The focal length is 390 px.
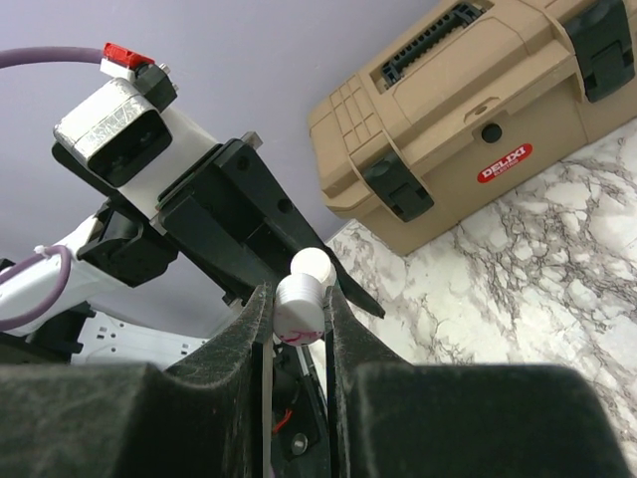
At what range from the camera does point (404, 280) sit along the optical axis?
62.3 cm

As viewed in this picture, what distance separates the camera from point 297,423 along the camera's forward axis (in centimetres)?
60.4

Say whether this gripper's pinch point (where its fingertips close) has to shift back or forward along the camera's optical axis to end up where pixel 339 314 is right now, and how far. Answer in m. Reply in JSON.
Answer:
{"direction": "back", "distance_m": 0.040}

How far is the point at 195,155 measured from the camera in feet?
0.728

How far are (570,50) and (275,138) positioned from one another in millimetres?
451

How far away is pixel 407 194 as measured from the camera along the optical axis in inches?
20.00

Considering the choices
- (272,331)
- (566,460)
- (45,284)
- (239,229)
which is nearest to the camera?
(566,460)

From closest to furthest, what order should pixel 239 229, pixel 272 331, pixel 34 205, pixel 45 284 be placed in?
pixel 272 331
pixel 239 229
pixel 45 284
pixel 34 205

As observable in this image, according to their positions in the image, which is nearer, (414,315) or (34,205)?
(414,315)

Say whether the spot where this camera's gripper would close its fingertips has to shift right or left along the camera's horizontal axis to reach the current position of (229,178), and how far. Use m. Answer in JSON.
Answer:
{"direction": "left", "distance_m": 0.044}

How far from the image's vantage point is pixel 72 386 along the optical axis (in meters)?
0.033

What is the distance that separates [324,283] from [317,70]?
572mm

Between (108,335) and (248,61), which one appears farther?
(248,61)

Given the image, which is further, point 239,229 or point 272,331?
point 239,229

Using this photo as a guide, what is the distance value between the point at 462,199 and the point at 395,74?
0.200 metres

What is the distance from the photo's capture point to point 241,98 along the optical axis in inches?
25.28

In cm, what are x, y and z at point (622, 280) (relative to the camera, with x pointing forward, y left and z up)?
(42.7, -33.4, -4.3)

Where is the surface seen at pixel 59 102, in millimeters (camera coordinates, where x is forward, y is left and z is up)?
(576, 392, 209)

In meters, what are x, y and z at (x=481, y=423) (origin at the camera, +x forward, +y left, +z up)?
(0.030, -0.013, -0.014)

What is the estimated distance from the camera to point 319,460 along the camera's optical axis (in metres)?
0.550

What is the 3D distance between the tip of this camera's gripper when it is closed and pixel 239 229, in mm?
100

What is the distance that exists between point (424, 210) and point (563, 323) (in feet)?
0.700

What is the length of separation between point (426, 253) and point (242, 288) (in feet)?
1.447

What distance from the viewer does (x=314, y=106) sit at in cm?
67.9

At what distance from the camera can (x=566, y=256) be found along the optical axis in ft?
1.573

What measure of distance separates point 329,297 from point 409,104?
0.415m

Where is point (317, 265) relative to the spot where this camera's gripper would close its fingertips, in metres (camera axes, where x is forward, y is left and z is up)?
(0.016, -0.004, 0.010)
